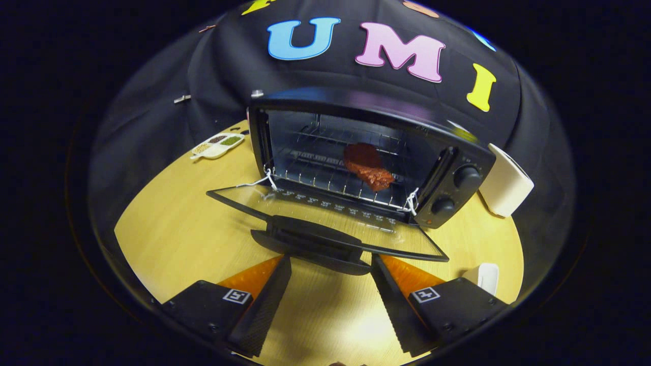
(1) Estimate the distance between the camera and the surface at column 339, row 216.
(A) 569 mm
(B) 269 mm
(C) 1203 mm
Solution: (B) 269 mm
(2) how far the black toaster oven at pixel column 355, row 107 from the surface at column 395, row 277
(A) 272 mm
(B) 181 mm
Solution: (B) 181 mm
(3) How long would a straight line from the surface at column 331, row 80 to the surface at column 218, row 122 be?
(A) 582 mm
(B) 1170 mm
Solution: (A) 582 mm
